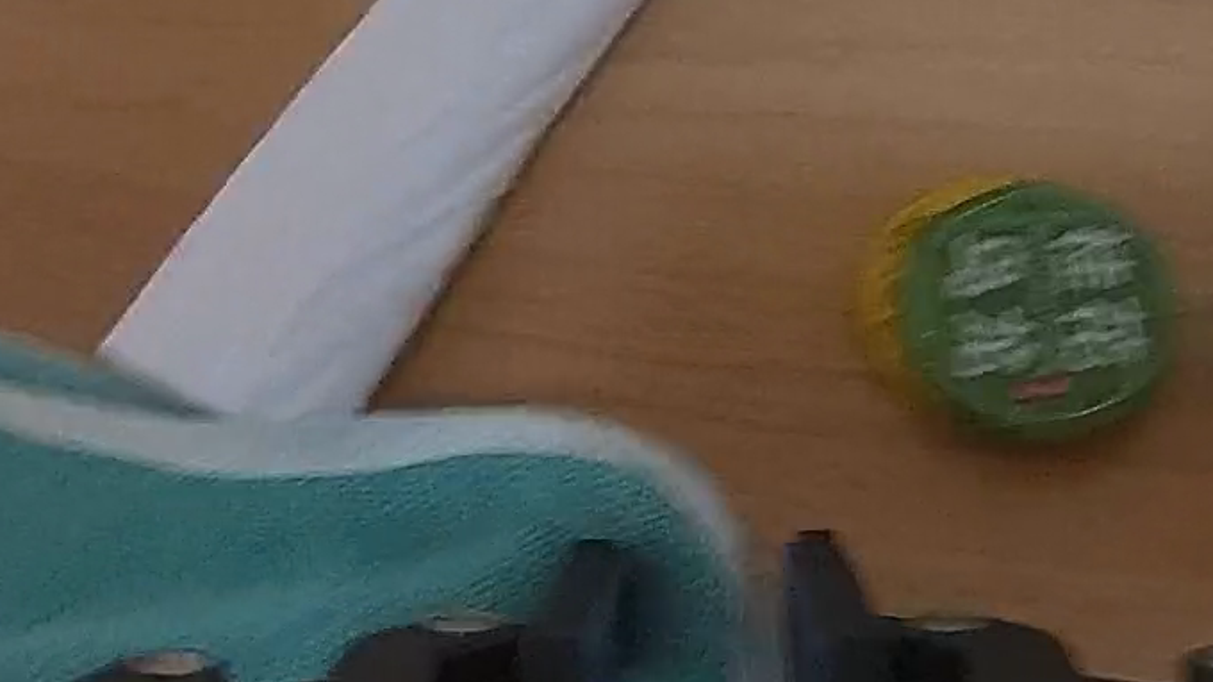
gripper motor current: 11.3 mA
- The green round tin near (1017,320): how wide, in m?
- Roughly 0.046 m
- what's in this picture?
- a gripper is over a wooden surface with a teal cloth, a long white strip-like object and a round green and yellow container on it.
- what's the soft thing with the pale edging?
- it's a cloth, probably a towel.
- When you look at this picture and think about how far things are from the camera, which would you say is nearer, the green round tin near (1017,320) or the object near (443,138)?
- The green round tin
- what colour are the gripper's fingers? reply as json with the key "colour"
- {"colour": "black"}
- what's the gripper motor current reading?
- 11.3 mA
